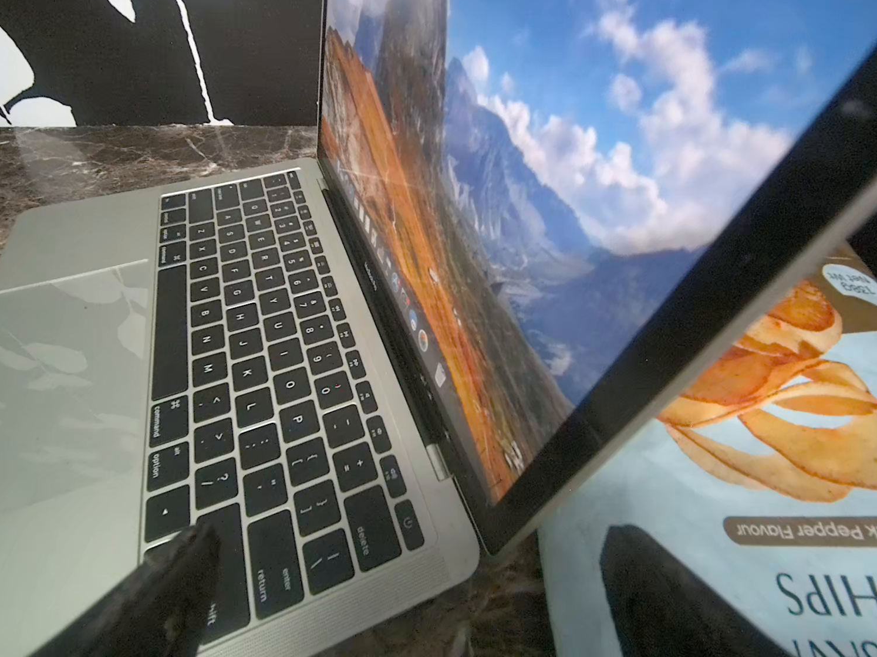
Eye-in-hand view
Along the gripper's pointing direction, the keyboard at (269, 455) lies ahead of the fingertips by 2.6 inches.
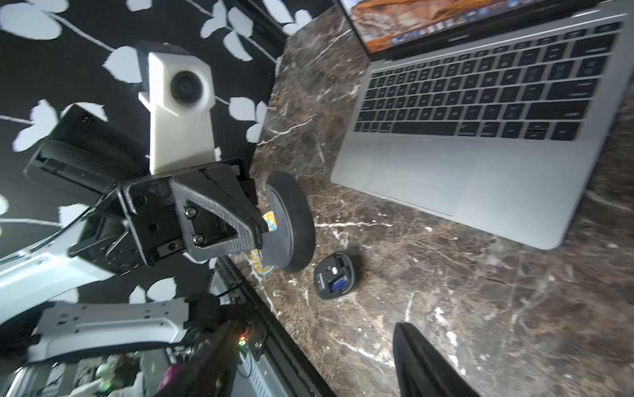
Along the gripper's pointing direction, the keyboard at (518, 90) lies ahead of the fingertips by 8.0 inches.
